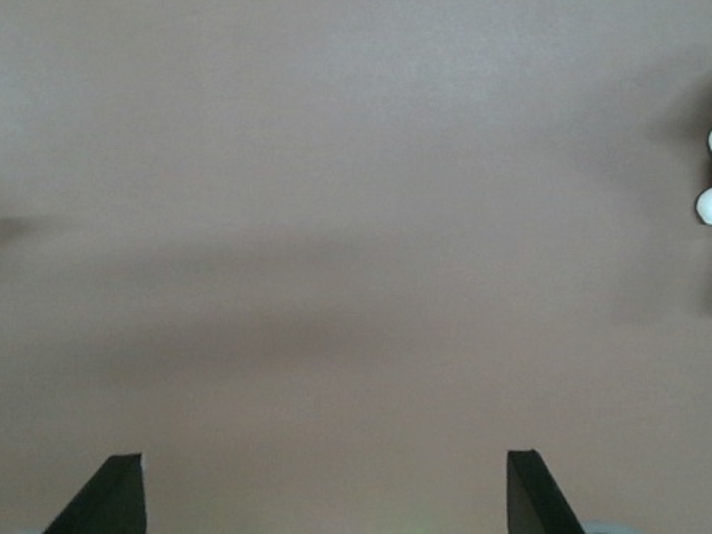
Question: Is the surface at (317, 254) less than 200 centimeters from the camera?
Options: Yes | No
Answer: Yes

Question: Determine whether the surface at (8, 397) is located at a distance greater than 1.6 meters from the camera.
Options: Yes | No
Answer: No

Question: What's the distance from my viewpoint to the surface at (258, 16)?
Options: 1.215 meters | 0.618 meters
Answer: 0.618 meters

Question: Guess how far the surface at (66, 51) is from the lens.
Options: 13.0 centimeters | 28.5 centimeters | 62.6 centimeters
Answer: 62.6 centimeters

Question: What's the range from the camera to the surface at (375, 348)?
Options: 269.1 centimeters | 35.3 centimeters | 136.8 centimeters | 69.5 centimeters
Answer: 69.5 centimeters

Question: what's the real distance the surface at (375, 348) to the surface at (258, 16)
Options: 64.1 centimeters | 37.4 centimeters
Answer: 37.4 centimeters

